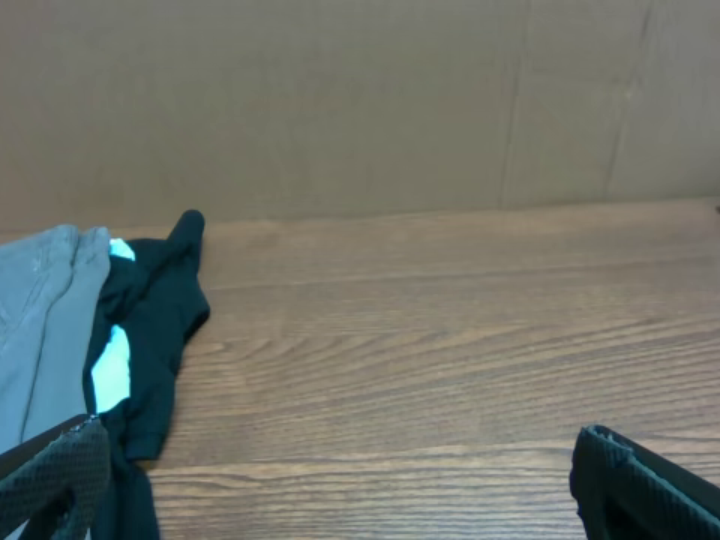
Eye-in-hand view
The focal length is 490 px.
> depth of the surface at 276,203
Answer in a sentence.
In camera coordinates, the surface at 276,203 has a depth of 24.1 inches.
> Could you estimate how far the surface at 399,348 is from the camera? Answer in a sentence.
The surface at 399,348 lies at roughly 15.4 inches from the camera.
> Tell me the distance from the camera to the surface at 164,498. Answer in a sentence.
By my estimate, the surface at 164,498 is 10.8 inches from the camera.
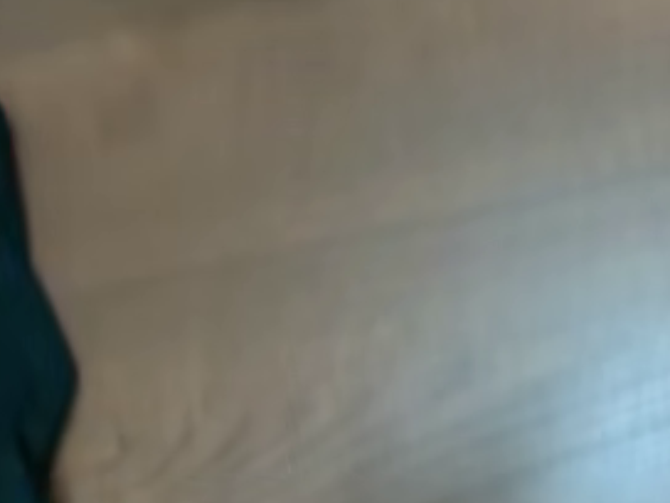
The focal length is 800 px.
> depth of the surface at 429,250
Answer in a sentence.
In camera coordinates, the surface at 429,250 has a depth of 16.7 inches.
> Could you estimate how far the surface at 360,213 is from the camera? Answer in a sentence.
The surface at 360,213 lies at roughly 17.4 inches from the camera.
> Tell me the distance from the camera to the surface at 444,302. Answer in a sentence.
By my estimate, the surface at 444,302 is 16.3 inches from the camera.
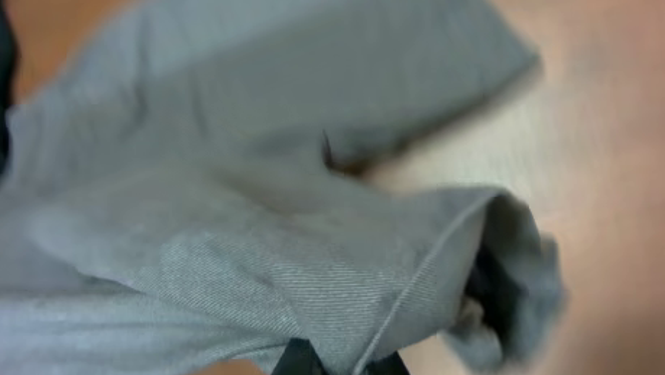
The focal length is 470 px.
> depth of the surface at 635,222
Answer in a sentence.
In camera coordinates, the surface at 635,222 has a depth of 13.6 inches.
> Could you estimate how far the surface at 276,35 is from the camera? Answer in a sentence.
The surface at 276,35 lies at roughly 18.4 inches from the camera.
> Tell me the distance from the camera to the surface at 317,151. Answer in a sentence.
By my estimate, the surface at 317,151 is 16.7 inches from the camera.
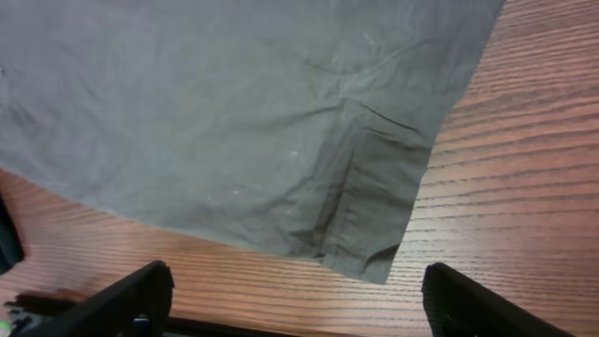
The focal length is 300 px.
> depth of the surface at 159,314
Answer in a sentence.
In camera coordinates, the surface at 159,314 has a depth of 3.5 inches.
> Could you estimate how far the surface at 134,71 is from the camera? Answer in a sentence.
The surface at 134,71 lies at roughly 9.7 inches from the camera.
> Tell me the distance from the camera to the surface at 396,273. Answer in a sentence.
By my estimate, the surface at 396,273 is 9.2 inches from the camera.
